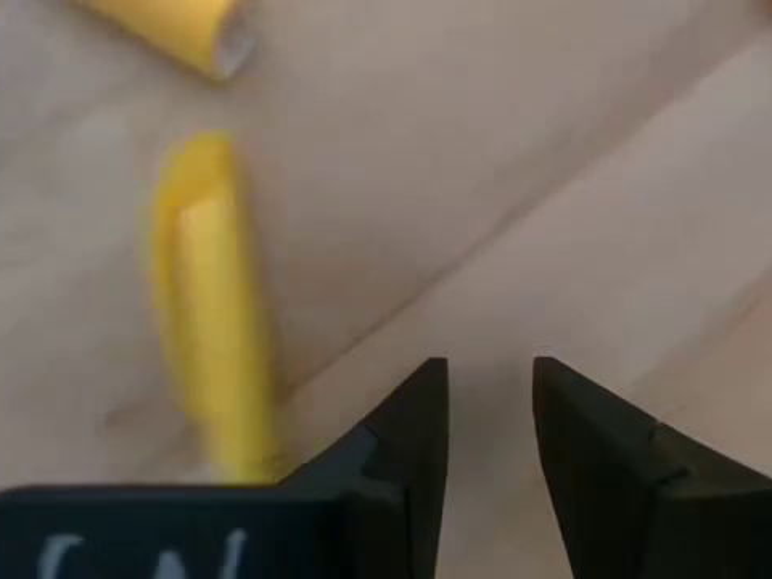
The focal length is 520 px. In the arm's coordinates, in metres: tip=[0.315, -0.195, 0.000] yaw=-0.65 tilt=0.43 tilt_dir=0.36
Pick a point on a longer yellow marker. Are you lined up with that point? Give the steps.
Longer yellow marker: pixel (205, 274)
Going straight down, the gripper lands at: (482, 379)
Error right in the image ~ -0.055 m
Error up in the image ~ 0.023 m
Image right, in the arm's axes = (cos(yaw), sin(yaw)) = (cos(-0.65), sin(-0.65)) = (0.796, -0.605)
Image up, in the arm's axes = (-sin(yaw), cos(yaw)) = (0.605, 0.796)
Move = error right * image right + error up * image up = -0.055 * (0.796, -0.605) + 0.023 * (0.605, 0.796) = (-0.030, 0.052) m
Goal = tip + move = (0.315, -0.195) + (-0.030, 0.052) = (0.285, -0.143) m
Length of the move = sqrt((-0.030)**2 + 0.052**2) = 0.060 m
Lined up (within 0.02 m)? 0.060 >= 0.02, so no
